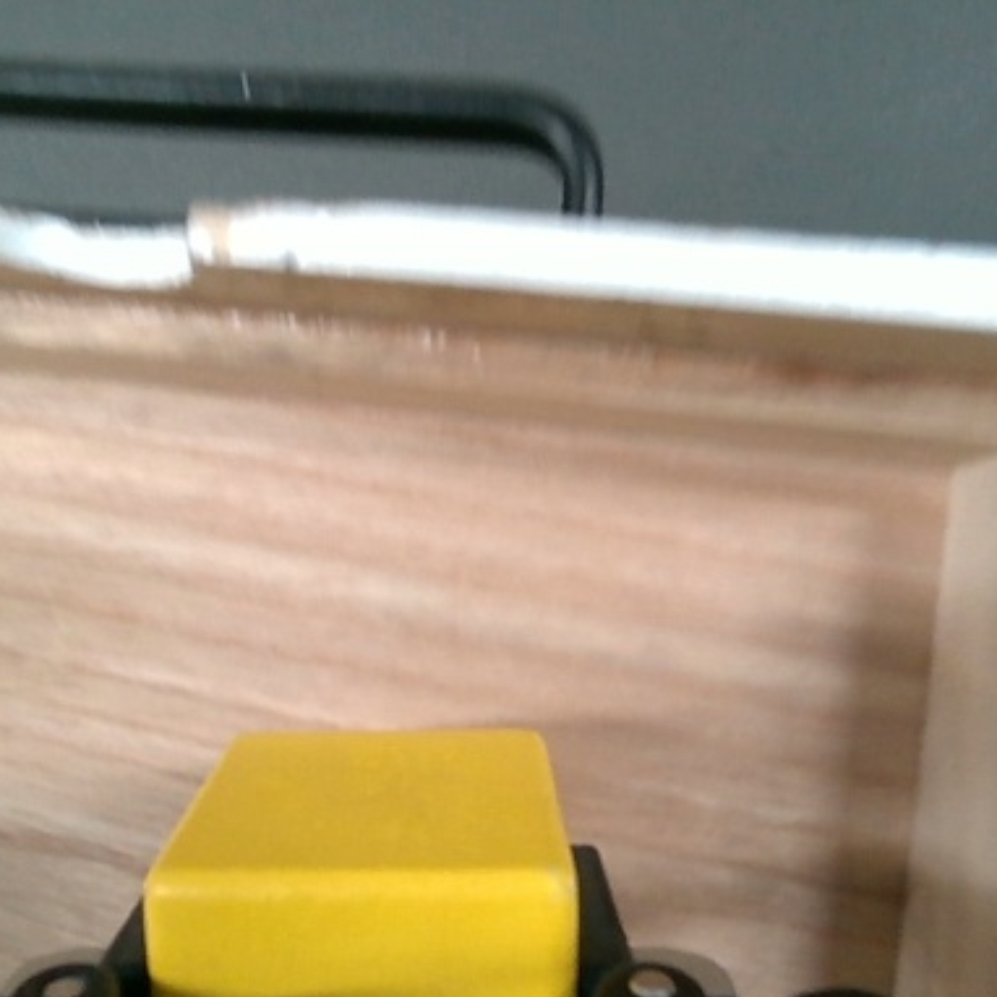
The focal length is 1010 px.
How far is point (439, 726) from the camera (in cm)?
20.8
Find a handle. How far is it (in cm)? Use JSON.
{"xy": [163, 113], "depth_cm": 19.2}
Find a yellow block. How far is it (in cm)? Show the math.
Location: (364, 893)
Endpoints: (144, 953), (580, 953)
Size in the image = 580 - 144 = 436 px
Actual size ≈ 5.1 cm
Depth = focal length * actual size / size in the image = 1010 * 5.1 / 436 = 11.8 cm
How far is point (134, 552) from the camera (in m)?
0.218
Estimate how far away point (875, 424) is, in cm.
16.7
